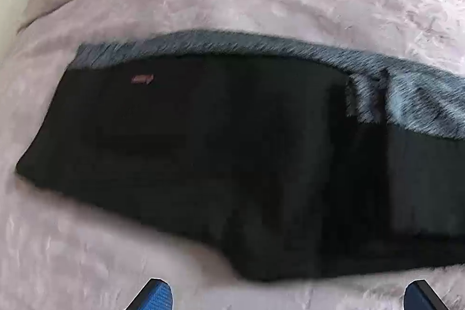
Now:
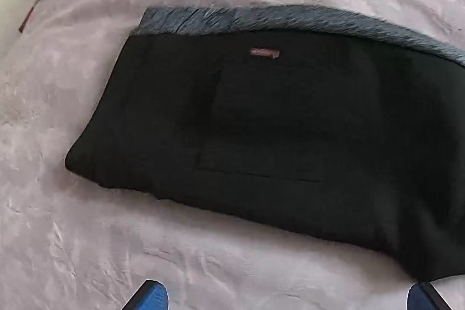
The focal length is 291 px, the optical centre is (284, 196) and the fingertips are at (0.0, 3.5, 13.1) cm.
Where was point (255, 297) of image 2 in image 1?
[119, 279]
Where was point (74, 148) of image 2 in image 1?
[23, 158]
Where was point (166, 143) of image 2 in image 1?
[74, 156]
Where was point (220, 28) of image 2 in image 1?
[117, 61]
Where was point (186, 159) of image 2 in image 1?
[87, 167]
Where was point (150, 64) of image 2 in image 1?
[75, 94]
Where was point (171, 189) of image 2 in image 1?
[75, 190]
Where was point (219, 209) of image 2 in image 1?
[103, 206]
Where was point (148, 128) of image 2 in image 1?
[65, 145]
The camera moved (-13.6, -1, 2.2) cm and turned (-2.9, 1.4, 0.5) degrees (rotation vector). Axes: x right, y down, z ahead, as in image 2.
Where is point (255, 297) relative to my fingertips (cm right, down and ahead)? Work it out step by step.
In image 1: (119, 279)
Lens distortion: too large to triangulate
Depth ≈ 21.2 cm
Right of the camera ≈ -2.2 cm
Down from the camera ≈ 7.7 cm
From the fingertips = (right, down, depth) - fingertips = (-2.2, 7.7, 21.2) - (0.0, 3.5, 13.1) = (-2.2, 4.2, 8.1) cm
Is that point where the fingertips would close? no
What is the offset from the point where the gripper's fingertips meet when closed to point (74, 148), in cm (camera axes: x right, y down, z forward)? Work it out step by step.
In image 1: (23, 158)
Lens distortion: too large to triangulate
Depth ≈ 20.8 cm
Right of the camera ≈ -18.8 cm
Down from the camera ≈ -4.3 cm
From the fingertips = (right, down, depth) - fingertips = (-18.8, -4.3, 20.8) - (0.0, 3.5, 13.1) = (-18.8, -7.8, 7.7) cm
Is that point where the fingertips would close? no
